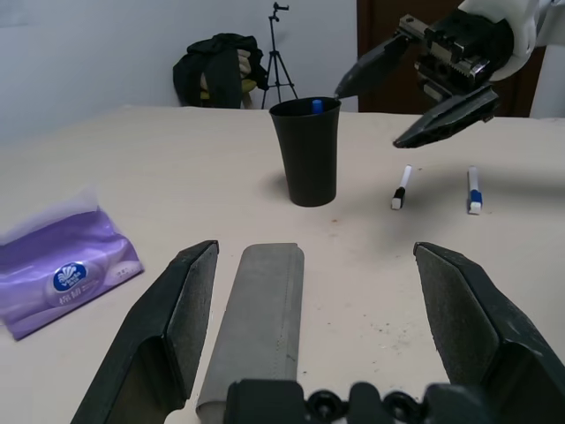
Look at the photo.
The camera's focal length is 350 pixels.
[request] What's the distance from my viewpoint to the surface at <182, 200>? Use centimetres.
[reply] 47.9 cm
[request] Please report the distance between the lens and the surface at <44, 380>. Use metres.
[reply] 0.251 m
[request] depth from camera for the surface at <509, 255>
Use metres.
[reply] 0.306 m
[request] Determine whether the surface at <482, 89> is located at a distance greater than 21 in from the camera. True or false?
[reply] False
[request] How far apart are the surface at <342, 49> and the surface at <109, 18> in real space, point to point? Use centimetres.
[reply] 134.1 cm
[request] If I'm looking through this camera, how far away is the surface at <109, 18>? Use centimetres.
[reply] 143.6 cm
